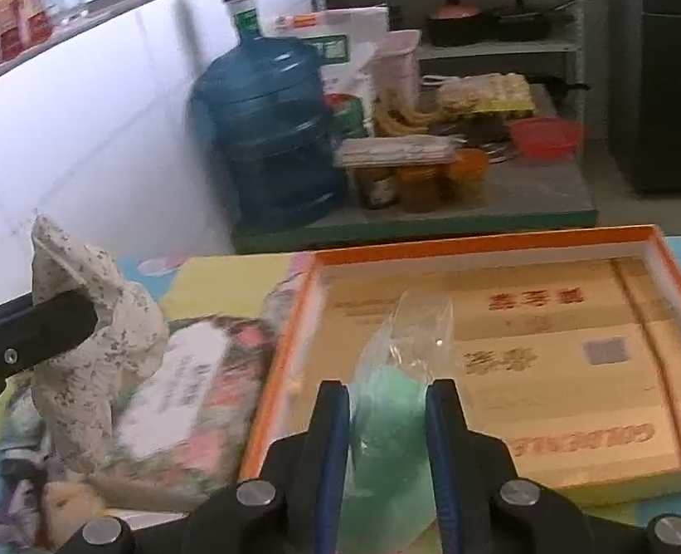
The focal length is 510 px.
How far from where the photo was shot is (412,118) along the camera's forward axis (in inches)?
53.72

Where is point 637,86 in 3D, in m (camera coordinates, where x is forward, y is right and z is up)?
(1.535, 1.073, 0.695)

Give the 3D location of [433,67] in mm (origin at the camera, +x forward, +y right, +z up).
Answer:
(1942, 370, 858)

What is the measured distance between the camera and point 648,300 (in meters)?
0.344

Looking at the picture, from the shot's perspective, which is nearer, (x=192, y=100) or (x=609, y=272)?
(x=609, y=272)

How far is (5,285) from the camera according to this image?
553 mm

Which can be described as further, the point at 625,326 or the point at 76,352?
the point at 625,326

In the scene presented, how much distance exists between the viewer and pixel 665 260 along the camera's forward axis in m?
0.346

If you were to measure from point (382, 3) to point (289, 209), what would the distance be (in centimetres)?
130.0

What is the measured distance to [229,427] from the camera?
293 mm

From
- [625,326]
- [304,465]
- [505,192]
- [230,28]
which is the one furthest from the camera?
[230,28]

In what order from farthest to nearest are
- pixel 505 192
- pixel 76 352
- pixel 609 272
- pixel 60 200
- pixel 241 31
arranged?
pixel 505 192
pixel 241 31
pixel 60 200
pixel 609 272
pixel 76 352

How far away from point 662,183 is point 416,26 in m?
1.217

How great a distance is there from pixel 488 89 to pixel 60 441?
1.466 m

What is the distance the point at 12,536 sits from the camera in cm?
27.0

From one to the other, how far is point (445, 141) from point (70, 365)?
959 mm

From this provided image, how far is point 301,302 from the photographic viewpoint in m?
0.400

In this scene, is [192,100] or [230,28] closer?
[192,100]

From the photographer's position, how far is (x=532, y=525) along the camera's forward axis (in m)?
0.065

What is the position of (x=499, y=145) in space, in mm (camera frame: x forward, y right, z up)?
(1210, 398, 331)

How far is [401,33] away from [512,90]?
14.94 inches

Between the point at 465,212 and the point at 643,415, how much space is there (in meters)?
0.784

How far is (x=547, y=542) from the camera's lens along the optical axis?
0.198 ft
